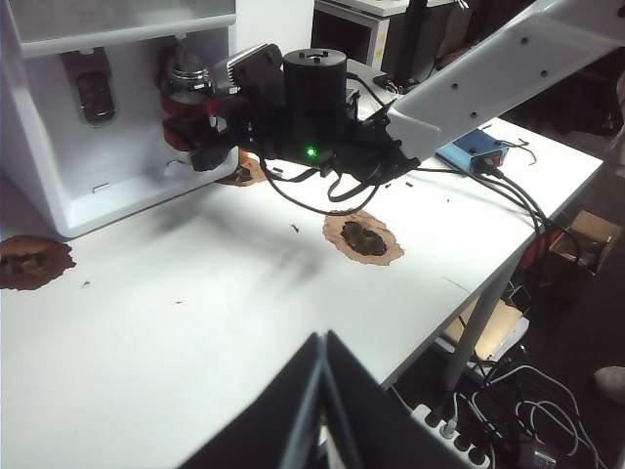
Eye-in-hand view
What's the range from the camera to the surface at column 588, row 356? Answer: about 1308mm
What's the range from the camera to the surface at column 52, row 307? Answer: about 451mm
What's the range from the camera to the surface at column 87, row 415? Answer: about 373mm
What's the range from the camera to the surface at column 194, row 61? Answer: about 501mm
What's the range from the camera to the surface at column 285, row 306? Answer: about 476mm
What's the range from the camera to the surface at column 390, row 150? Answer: about 431mm
